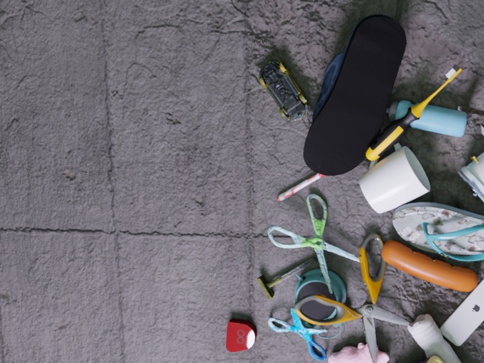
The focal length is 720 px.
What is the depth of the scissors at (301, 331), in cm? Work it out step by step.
Opposite edges: (270, 316), (326, 355)
Physical size across the line of sight ≈ 11.7 cm
Size in pixels = sqrt((326 - 270)^2 + (355 - 316)^2) = 68 px
Distance from the camera = focal length * physical size / size in pixels = 720 * 11.7 / 68 = 123.9 cm
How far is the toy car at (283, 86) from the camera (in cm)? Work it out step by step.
Opposite edges: (266, 64), (301, 117)
Physical size across the line of sight ≈ 10.5 cm
Size in pixels = sqrt((301 - 266)^2 + (117 - 64)^2) = 64 px
Distance from the camera = focal length * physical size / size in pixels = 720 * 10.5 / 64 = 118.1 cm
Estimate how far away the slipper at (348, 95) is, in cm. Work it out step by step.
Opposite edges: (379, 14), (331, 175)
Physical size across the line of sight ≈ 26.3 cm
Size in pixels = sqrt((379 - 331)^2 + (175 - 14)^2) = 168 px
Distance from the camera = focal length * physical size / size in pixels = 720 * 26.3 / 168 = 112.7 cm
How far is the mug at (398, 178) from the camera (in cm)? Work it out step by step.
Opposite edges: (363, 196), (420, 164)
Physical size across the line of sight ≈ 10.5 cm
Size in pixels = sqrt((420 - 363)^2 + (196 - 164)^2) = 65 px
Distance from the camera = focal length * physical size / size in pixels = 720 * 10.5 / 65 = 116.3 cm
